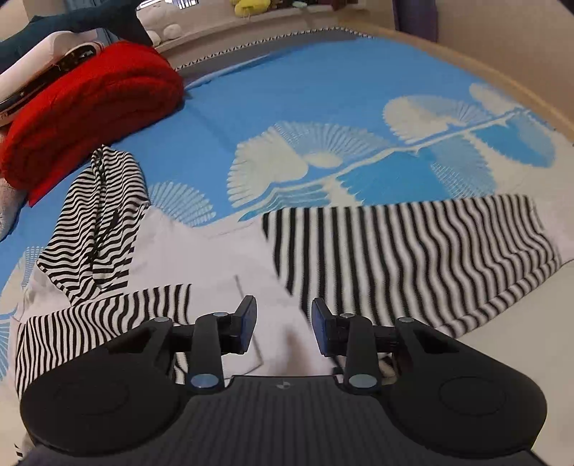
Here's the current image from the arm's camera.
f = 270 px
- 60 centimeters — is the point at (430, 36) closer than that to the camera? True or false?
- false
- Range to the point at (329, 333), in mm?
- 94 millimeters
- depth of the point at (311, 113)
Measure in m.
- 0.463 meters
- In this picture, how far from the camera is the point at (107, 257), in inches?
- 13.1 inches
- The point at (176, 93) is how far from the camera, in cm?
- 58.1 centimeters
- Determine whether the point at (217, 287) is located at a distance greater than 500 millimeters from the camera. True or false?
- false
